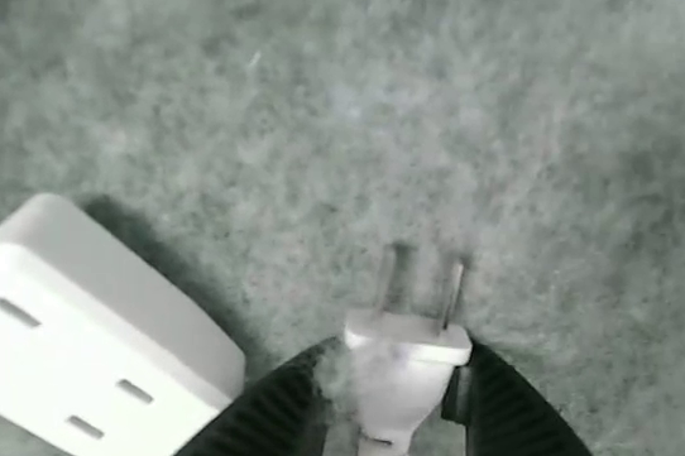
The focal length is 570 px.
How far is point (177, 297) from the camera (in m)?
0.107
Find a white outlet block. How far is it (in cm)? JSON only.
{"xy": [97, 340], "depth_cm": 9.2}
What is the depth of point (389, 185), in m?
0.105
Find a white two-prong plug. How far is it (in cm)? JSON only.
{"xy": [398, 384], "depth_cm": 11.2}
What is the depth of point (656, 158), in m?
0.106
